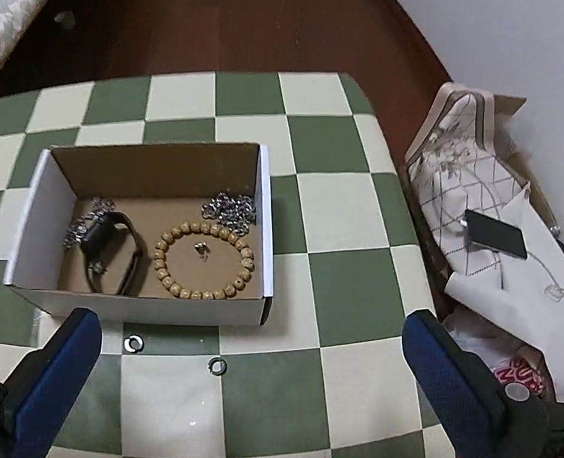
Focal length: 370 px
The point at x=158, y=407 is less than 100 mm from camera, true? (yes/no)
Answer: no
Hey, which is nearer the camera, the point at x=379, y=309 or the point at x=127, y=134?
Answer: point at x=379, y=309
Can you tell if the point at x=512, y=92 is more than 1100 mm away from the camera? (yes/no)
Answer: no
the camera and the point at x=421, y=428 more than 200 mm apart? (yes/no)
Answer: yes
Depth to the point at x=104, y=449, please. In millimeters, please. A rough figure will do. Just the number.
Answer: 219
